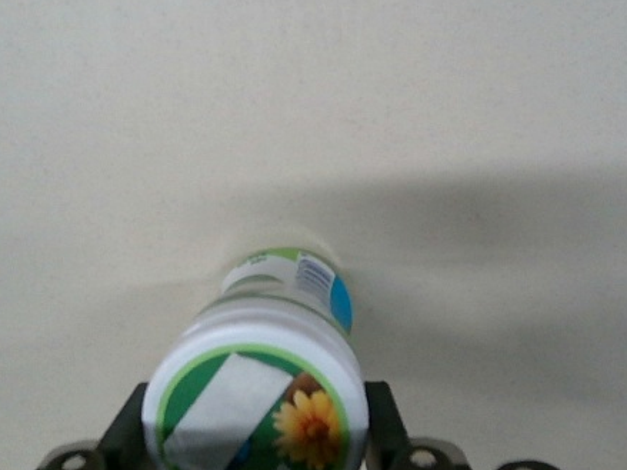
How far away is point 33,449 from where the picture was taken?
0.767 ft

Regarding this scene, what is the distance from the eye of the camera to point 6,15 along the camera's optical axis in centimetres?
19.6

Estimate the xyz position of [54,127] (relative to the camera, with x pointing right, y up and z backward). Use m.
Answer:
(-0.098, 0.041, -0.204)

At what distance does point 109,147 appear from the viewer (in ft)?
0.67

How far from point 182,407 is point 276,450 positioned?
0.02 metres

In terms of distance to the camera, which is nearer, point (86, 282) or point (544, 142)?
point (544, 142)

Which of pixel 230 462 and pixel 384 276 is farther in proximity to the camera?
pixel 384 276

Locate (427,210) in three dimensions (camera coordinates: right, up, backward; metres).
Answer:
(0.042, 0.009, -0.203)

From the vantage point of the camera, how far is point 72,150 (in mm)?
205

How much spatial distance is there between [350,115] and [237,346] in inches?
4.05

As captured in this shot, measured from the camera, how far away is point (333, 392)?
12.8 cm

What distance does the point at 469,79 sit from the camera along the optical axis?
0.631 feet

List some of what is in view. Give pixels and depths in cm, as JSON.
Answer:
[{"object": "large flat cream-beige tray", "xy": [523, 67], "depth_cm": 19.0}]

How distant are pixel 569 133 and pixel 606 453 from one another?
0.414 ft

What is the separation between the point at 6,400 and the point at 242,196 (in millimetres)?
135

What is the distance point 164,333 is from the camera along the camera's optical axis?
0.719 ft

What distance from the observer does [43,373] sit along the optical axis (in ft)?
0.74
